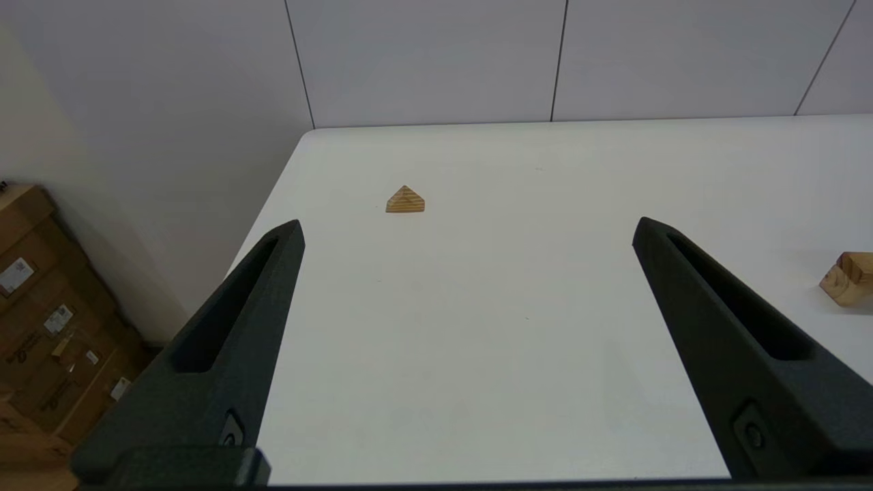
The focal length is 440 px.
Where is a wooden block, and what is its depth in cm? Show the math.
Position in the image: (404, 203)
Endpoints: (389, 199), (423, 199)
Size in the image = 423 - 389 = 34 px
Real size: about 4.3 cm
Distance = focal length * real size / size in the image = 440 * 4.3 / 34 = 55.6 cm
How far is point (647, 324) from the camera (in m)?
0.40
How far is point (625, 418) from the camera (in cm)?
33.7
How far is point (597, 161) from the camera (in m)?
0.63
